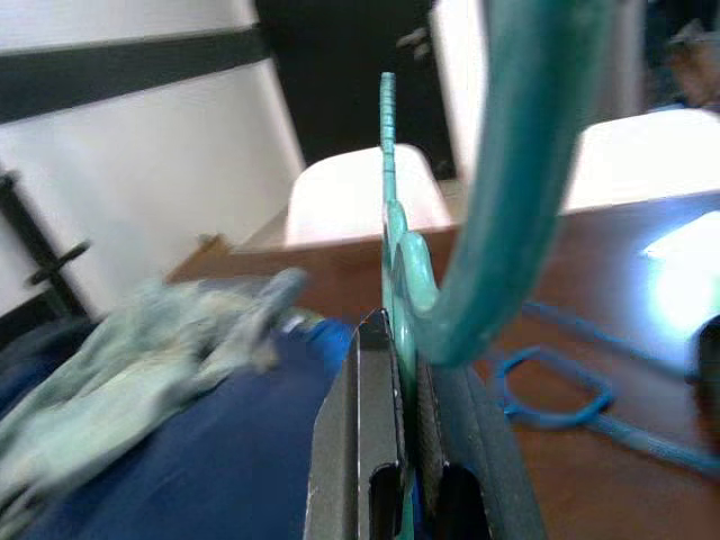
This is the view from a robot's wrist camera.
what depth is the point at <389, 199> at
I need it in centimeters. 13.0 cm
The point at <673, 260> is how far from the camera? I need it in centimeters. 41.6 cm
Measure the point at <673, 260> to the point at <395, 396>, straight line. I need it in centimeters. 44.5 cm
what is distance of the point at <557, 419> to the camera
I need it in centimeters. 29.1 cm
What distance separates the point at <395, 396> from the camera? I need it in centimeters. 7.5 cm
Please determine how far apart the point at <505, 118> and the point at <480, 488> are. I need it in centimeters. 4.9 cm
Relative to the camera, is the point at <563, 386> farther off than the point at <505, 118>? Yes
